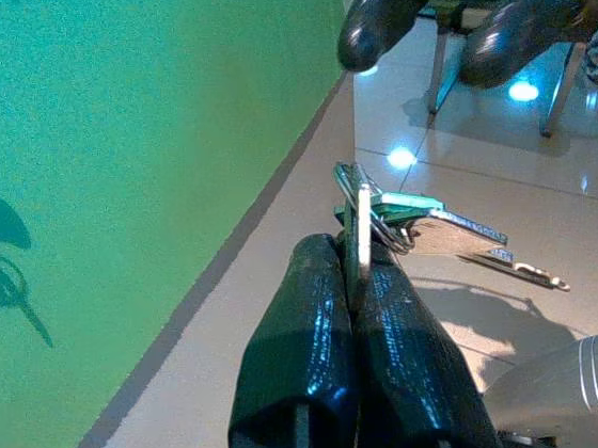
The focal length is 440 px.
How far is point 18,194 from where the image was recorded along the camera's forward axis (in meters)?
0.22

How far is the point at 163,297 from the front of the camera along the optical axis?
1.146 ft

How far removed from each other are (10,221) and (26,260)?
0.98 inches

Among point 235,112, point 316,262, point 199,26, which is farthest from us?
point 235,112

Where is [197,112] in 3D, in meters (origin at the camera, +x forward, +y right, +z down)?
(0.333, -0.079, -0.085)

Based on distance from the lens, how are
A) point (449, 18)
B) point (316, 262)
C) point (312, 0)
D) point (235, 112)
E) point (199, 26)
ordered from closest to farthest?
point (316, 262) < point (449, 18) < point (199, 26) < point (235, 112) < point (312, 0)

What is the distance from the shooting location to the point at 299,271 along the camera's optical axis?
0.259 feet

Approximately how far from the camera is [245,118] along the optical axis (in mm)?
395

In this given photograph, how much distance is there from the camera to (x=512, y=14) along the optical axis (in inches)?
4.85

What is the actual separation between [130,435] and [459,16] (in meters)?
0.40

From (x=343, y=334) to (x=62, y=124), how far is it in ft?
0.75

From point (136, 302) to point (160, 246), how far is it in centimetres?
4.4

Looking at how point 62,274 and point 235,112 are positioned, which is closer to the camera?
point 62,274

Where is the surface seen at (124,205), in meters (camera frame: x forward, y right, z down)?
(0.288, -0.116, -0.012)

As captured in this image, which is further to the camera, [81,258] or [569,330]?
[569,330]

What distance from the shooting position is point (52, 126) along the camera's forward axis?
231mm

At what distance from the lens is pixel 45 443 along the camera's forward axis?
0.904ft

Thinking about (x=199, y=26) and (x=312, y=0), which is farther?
(x=312, y=0)

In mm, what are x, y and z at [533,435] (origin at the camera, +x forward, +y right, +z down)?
(517, 279, 253)

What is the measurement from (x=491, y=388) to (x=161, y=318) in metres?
0.45

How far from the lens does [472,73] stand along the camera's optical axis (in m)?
0.12

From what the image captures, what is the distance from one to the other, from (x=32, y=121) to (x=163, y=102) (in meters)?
0.10

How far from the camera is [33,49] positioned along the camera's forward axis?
0.21 metres
